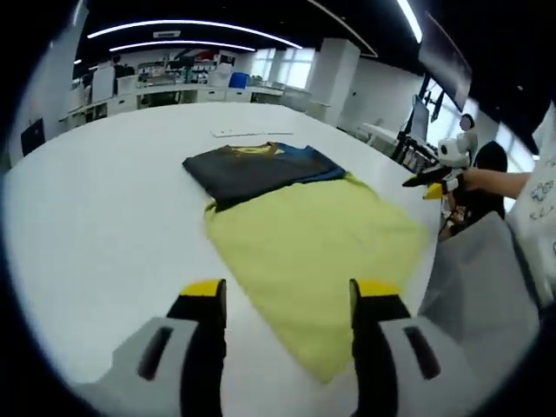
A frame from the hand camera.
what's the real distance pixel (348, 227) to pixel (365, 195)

about 0.137 m

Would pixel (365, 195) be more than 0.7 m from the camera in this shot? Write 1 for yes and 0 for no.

0

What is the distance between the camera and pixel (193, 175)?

about 0.286 m

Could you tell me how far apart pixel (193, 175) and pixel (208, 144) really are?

about 0.162 m

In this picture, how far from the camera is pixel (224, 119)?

about 0.624 m

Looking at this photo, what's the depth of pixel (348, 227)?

about 0.280 m

